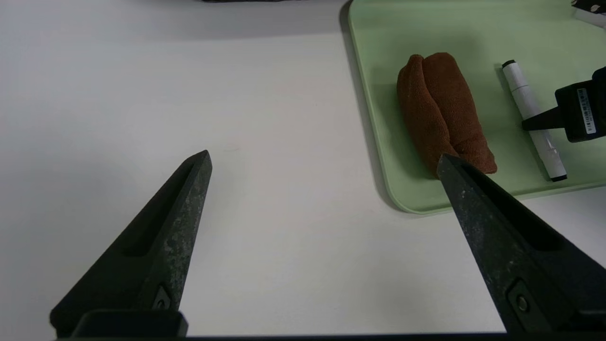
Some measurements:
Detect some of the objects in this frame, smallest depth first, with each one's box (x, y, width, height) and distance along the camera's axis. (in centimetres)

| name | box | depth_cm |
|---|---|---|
| brown cloth | [397, 53, 100, 125] | 29.0 |
| green tray | [349, 0, 257, 214] | 40.1 |

